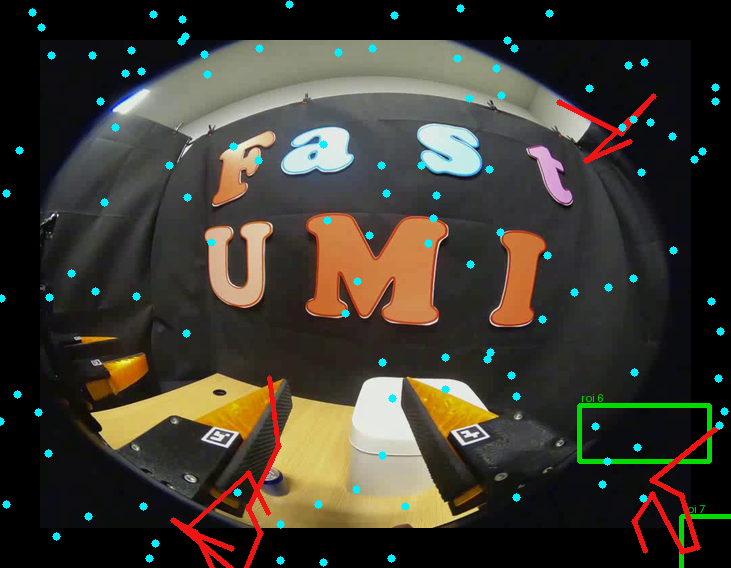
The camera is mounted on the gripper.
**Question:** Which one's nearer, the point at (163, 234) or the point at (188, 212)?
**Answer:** The point at (163, 234).

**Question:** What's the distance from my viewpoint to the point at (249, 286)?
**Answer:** 60.0 centimeters.

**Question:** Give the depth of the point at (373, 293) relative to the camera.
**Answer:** 54.3 centimeters.

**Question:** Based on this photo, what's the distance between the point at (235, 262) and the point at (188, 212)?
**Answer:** 31.0 centimeters.

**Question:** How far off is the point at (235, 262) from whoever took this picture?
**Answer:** 59.9 centimeters.

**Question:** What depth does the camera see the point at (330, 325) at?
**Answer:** 57.7 centimeters.

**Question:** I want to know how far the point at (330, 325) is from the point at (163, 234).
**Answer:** 66.2 centimeters.

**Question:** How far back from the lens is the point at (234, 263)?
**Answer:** 60.0 centimeters.

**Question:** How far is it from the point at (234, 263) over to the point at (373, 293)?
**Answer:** 45.1 centimeters.

